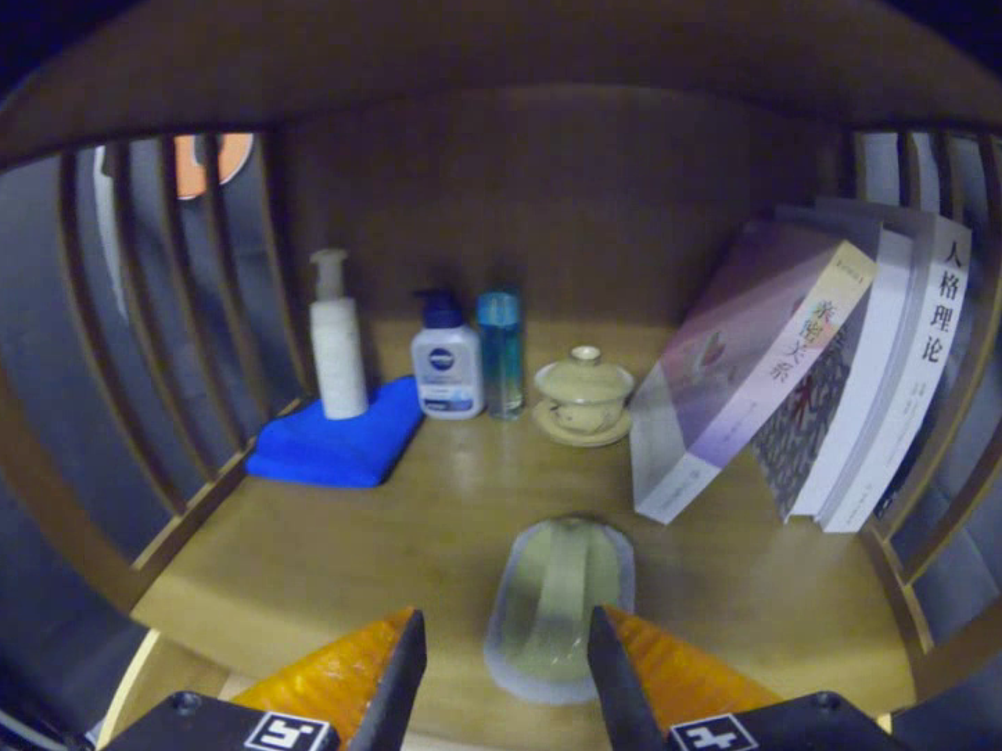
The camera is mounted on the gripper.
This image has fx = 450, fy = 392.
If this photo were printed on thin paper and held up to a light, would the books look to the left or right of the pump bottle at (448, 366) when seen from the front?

Right.

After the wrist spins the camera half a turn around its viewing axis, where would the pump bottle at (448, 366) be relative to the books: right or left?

Right.

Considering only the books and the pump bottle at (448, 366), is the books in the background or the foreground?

The foreground.

